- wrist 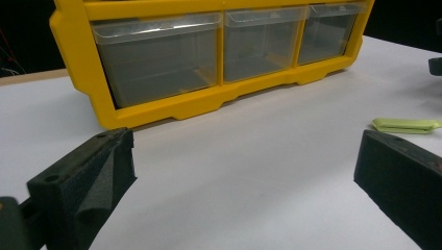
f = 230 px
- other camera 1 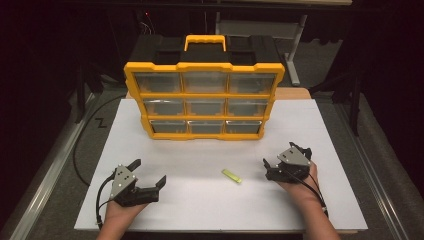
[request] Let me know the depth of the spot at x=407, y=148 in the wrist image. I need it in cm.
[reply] 7.3
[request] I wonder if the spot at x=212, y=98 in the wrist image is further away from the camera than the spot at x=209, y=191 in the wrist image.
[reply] Yes
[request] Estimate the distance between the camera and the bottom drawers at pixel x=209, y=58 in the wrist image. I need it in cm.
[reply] 24.7
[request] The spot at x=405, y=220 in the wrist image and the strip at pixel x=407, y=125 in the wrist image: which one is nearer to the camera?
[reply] spot at x=405, y=220 in the wrist image
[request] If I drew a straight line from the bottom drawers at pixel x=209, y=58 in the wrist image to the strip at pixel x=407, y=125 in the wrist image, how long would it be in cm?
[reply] 22.3
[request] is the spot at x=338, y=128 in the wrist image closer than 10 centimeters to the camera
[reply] No
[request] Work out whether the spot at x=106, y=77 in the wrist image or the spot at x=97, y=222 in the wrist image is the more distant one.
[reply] spot at x=106, y=77 in the wrist image
